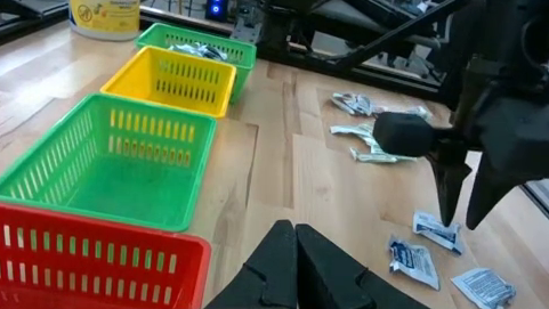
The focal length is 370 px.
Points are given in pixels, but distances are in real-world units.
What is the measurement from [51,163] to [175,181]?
116 mm

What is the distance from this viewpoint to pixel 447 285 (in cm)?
35.0

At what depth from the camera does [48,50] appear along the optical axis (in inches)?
22.69

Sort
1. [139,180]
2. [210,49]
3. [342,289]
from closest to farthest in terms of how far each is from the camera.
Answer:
[342,289], [139,180], [210,49]

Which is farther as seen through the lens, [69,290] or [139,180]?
[139,180]

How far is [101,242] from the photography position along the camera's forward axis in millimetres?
214

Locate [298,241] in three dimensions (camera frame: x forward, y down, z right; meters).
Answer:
(0.090, 0.021, 0.006)

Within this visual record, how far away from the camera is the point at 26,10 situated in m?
0.647

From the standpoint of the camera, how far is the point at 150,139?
0.375 m

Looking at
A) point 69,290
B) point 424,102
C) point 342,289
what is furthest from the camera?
point 424,102

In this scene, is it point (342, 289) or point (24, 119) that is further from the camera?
point (24, 119)

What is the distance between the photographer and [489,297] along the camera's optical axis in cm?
34.2

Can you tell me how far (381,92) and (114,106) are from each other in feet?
1.923

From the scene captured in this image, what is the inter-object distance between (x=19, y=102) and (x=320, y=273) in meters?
0.502

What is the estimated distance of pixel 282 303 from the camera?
0.197 feet

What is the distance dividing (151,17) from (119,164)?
1.839 feet

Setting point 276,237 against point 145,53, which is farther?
point 145,53

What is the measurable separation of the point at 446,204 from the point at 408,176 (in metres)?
0.177

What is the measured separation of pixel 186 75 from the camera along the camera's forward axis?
516 millimetres

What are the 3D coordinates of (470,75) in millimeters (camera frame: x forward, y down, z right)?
(310, -64, 161)

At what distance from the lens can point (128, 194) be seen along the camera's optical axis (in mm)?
342

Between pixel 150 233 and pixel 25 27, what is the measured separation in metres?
0.596

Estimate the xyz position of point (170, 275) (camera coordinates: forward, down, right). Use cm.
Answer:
(22.4, 7.5, -6.5)
